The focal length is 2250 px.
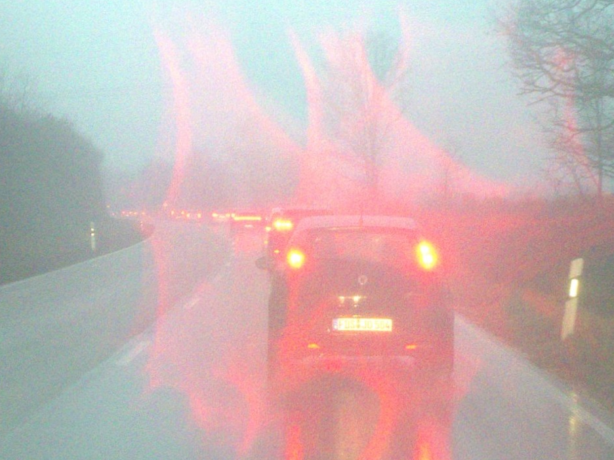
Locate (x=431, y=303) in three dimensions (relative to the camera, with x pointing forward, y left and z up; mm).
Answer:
(18947, -1047, -614)

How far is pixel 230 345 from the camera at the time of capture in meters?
18.7

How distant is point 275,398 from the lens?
1896 cm

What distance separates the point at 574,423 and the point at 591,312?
1.23 metres

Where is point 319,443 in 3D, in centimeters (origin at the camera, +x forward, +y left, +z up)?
(1890, -10, -179)

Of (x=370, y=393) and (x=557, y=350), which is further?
(x=557, y=350)

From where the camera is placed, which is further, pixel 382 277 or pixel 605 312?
pixel 605 312

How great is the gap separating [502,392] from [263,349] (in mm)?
2047

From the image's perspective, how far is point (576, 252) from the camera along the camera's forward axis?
2455cm

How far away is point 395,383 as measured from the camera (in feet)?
62.0

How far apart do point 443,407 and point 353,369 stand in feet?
2.66

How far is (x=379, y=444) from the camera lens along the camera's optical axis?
18.9m

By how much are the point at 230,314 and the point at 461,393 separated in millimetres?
2039

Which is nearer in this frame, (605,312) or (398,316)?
(398,316)

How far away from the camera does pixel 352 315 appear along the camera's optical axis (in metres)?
18.9

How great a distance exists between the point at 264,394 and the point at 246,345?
0.45 metres

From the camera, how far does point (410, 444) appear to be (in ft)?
61.9

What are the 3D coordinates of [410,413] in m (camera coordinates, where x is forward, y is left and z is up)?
(18.89, -0.87, -1.54)

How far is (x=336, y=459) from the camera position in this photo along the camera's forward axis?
18.9m

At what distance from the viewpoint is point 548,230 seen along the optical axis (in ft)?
80.9

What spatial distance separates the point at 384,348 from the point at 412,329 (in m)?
0.28
